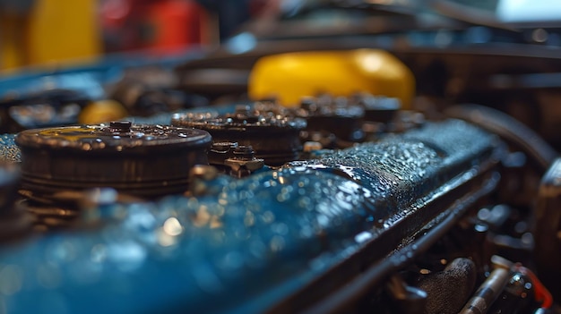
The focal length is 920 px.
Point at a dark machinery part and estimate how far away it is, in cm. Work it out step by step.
Position in the image: (110, 158)
Edges: (22, 160), (205, 155)
Span in pixels = sqrt((205 - 22)^2 + (160 - 155)^2) = 183 px
Real span: about 8.5 cm
Depth = focal length * real span / span in pixels = 920 * 8.5 / 183 = 42.7 cm
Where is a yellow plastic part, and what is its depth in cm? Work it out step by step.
Position in the image: (331, 76)
Edges: (250, 76), (411, 74)
Span in pixels = sqrt((411 - 250)^2 + (76 - 74)^2) = 161 px
Real span: about 14.9 cm
Depth = focal length * real span / span in pixels = 920 * 14.9 / 161 = 85.1 cm
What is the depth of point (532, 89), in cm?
93.2
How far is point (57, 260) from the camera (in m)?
0.354
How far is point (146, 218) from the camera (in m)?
0.381
